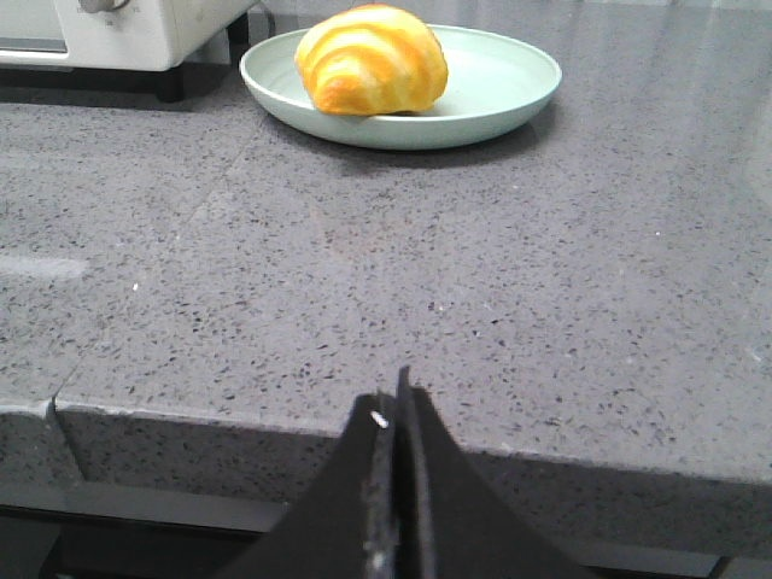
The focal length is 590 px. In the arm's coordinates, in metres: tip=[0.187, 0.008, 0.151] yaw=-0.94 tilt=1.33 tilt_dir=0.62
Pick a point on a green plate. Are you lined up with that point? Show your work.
Green plate: at (502, 81)
Where the gripper would land if lowered vertically: (397, 566)
Gap right in the image ≈ 0.078 m
Gap up in the image ≈ 0.329 m
Image right, in the arm's axes = (cos(yaw), sin(yaw)) = (cos(-0.94), sin(-0.94)) = (0.590, -0.808)
Image up, in the arm's axes = (-sin(yaw), cos(yaw)) = (0.808, 0.590)
Move = gap right · image right + gap up · image up = 0.078 · (0.590, -0.808) + 0.329 · (0.808, 0.590) = (0.312, 0.131) m
Goal = tip + move = (0.187, 0.008) + (0.312, 0.131) = (0.499, 0.139) m
Distance to move = √(0.312² + 0.131²) = 0.338 m
Lined up (within 0.02 m)? 0.338 ≥ 0.02, so no
